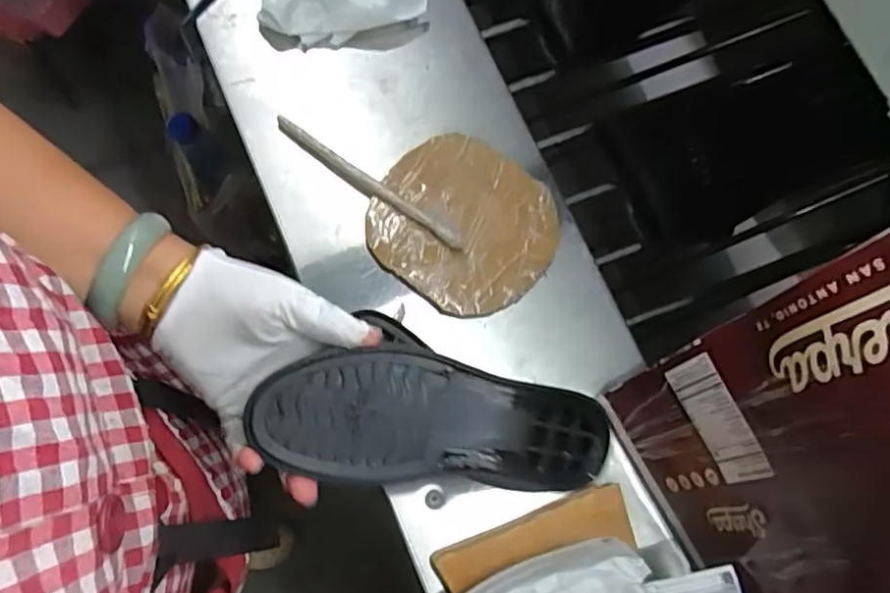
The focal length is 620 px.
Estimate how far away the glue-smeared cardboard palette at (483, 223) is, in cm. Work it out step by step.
Opposite edges: (390, 167), (541, 279)
Actual size ≈ 16.2 cm
Apparent size = √((541 − 390)² + (279 − 167)²) = 188 px
Distance = focal length × actual size ÷ apparent size = 620 × 16.2 ÷ 188 = 53.4 cm
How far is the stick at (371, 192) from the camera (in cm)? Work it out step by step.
Opposite edges: (277, 124), (462, 251)
Actual size ≈ 19.2 cm
Apparent size = √((462 − 277)² + (251 − 124)²) = 224 px
Distance = focal length × actual size ÷ apparent size = 620 × 19.2 ÷ 224 = 53.1 cm
